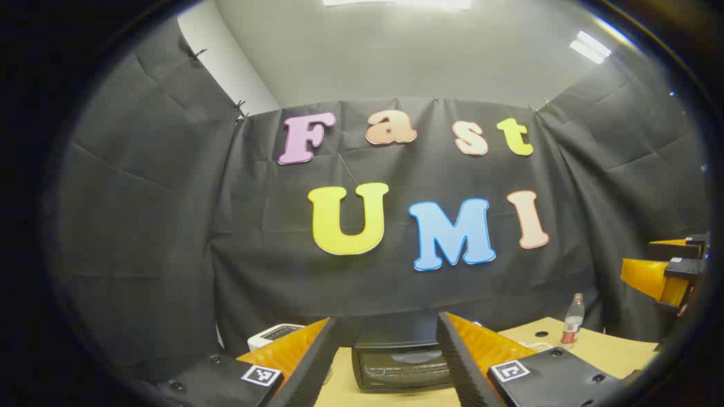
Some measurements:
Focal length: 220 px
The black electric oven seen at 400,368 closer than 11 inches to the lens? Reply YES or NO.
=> NO.
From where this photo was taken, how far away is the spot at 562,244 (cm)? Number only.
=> 74.8
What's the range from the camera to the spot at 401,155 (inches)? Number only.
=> 41.7
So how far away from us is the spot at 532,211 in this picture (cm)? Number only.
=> 84.7
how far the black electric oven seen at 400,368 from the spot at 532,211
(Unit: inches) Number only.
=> 38.4
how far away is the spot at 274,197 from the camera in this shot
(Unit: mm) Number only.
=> 1016
